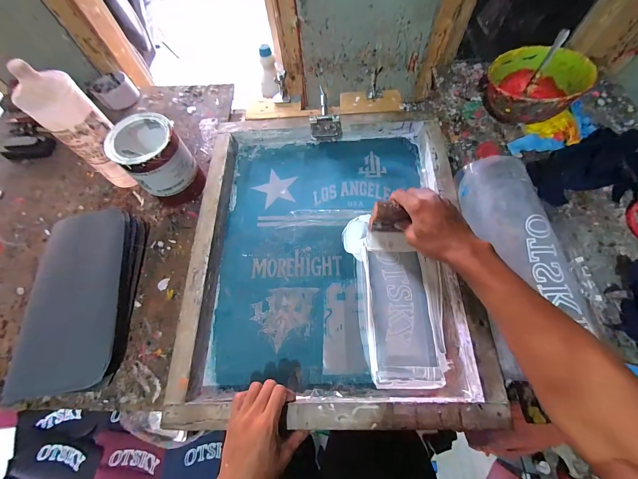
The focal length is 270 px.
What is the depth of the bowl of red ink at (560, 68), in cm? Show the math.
Endpoints: (486, 77), (597, 77)
Physical size: about 22.9 cm
Apparent size = 597 - 486 = 111 px
Distance from the camera = focal length * physical size / apparent size = 270 * 22.9 / 111 = 55.7 cm
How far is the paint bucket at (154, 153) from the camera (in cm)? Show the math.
Endpoints: (117, 123), (200, 195)
Physical size: about 20.8 cm
Apparent size = sqrt((200 - 117)^2 + (195 - 123)^2) = 110 px
Distance from the camera = focal length * physical size / apparent size = 270 * 20.8 / 110 = 51.1 cm
